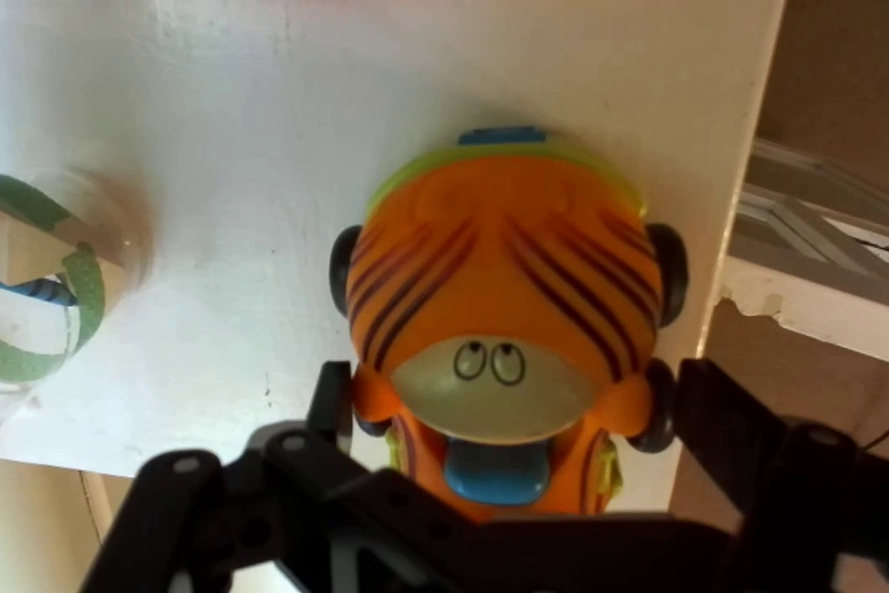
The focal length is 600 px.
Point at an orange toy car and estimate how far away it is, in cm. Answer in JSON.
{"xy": [508, 281], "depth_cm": 13.3}
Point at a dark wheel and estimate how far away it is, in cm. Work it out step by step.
Position in the image: (339, 241)
Endpoints: (335, 304), (348, 227)
Apparent size = sqrt((348 - 335)^2 + (304 - 227)^2) = 78 px
True size: about 2.3 cm
Depth = focal length * true size / apparent size = 600 * 2.3 / 78 = 17.7 cm
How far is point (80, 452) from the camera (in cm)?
26.6
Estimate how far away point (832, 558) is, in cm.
7.8
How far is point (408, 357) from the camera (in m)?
0.141
